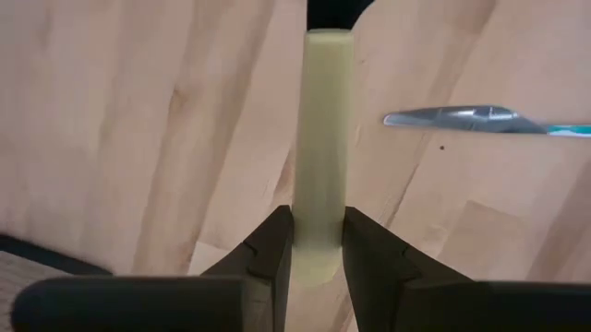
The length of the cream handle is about 0.08 metres.
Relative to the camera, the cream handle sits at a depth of 0.09 metres.
